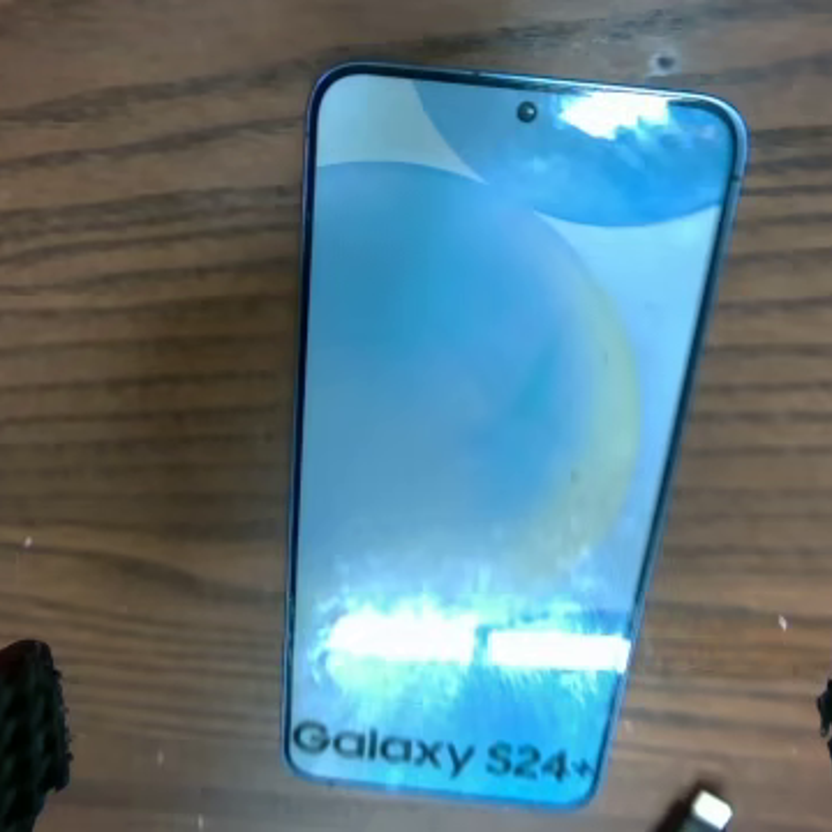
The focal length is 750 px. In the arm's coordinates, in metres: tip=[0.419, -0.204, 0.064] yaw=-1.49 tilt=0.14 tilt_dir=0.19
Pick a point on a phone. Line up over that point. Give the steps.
Phone: pixel (523, 197)
Where the gripper would land: (425, 494)
Offset right in the picture ≈ 0.017 m
Offset up in the picture ≈ 0.058 m
Picture right, in the arm's axes = (cos(yaw), sin(yaw)) = (cos(-1.49), sin(-1.49)) = (0.081, -0.997)
Picture up, in the arm's axes = (-sin(yaw), cos(yaw)) = (0.997, 0.081)
Move = offset right · picture right + offset up · picture up = 0.017 · (0.081, -0.997) + 0.058 · (0.997, 0.081) = (0.059, -0.012) m
Target = tip + move = (0.419, -0.204) + (0.059, -0.012) = (0.478, -0.216) m
Distance to move = √(0.059² + (-0.012)²) = 0.060 m
Already lined up (within 0.02 m)? 0.060 ≥ 0.02, so no
